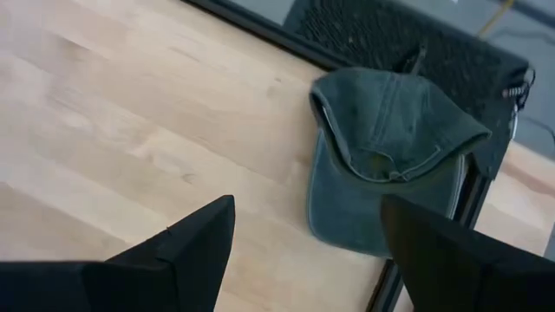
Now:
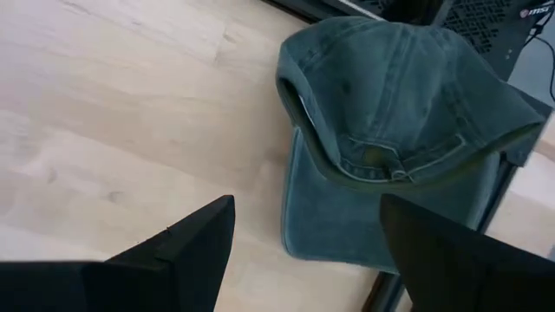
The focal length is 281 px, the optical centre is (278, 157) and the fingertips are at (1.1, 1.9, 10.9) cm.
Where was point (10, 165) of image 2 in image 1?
[125, 148]
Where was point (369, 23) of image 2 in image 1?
[369, 71]
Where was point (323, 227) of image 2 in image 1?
[337, 214]
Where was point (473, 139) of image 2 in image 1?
[445, 146]
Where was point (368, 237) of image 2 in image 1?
[373, 229]
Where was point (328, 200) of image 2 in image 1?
[341, 191]
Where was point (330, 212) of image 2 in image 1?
[343, 204]
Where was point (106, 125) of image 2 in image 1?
[191, 126]
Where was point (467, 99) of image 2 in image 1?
[439, 119]
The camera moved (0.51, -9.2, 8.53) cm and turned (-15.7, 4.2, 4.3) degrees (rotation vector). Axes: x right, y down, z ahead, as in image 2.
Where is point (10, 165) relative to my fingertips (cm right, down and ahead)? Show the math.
Match in image 1: (125, 148)
Lens distortion: small
Without the rotation = (125, 148) rotated by (15.7, -4.2, -4.3) degrees = (86, 80)
Shift in y = 80 − 165 = -85 px
Pixels from centre = 80 − 157 = -77 px
Depth = (focal length × move down − pixels from centre × move ahead) / shift = (281 × (-9.2) − (-77) × 8.53) / (-85) = (-2585.2 − (-656.81)) / (-85) = -1928.39 / (-85) = 22.7 cm
Right of the camera ≈ -21.9 cm
Down from the camera ≈ 0.6 cm
Offset = (right, down, depth) − fingertips = (-21.9, 0.6, 22.7) − (1.1, 1.9, 10.9) = (-23.0, -1.3, 11.8) cm
Is that point where the fingertips would close? no
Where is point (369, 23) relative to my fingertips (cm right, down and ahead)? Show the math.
Match in image 1: (369, 71)
Lens distortion: small
Without the rotation = (369, 71) rotated by (15.7, -4.2, -4.3) degrees = (347, -27)
Shift in y = -27 − 23 = -50 px
Pixels from centre = -27 − 157 = -184 px
Depth = (focal length × move down − pixels from centre × move ahead) / shift = (281 × (-9.2) − (-184) × 8.53) / (-50) = (-2585.2 − (-1569.52)) / (-50) = -1015.68 / (-50) = 20.3 cm
Right of the camera = (x − centre x) × depth / focal length = (369 − 278) × 20.3 / 281 = 6.6 cm
Down from the camera = (y − centre y) × depth / focal length = (23 − 157) × 20.3 / 281 = -9.7 cm
Offset = (right, down, depth) − fingertips = (6.6, -9.7, 20.3) − (1.1, 1.9, 10.9) = (5.5, -11.6, 9.4) cm
Is that point where the fingertips would close? no
